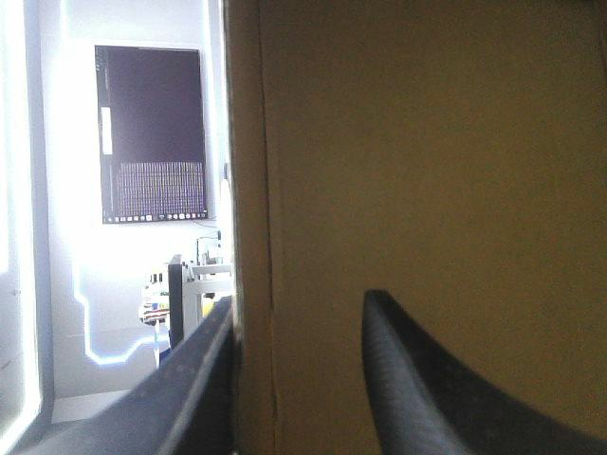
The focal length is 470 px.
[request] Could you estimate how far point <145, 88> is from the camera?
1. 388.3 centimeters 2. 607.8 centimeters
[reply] 1.
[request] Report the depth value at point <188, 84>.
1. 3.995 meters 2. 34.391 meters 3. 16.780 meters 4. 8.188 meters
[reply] 1.
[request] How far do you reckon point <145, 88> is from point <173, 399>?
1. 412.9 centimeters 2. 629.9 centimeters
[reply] 1.
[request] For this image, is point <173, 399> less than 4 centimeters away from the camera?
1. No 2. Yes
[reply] 1.
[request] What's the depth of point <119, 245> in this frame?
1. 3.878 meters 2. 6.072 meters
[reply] 1.
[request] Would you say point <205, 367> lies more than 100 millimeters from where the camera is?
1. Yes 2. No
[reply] 2.
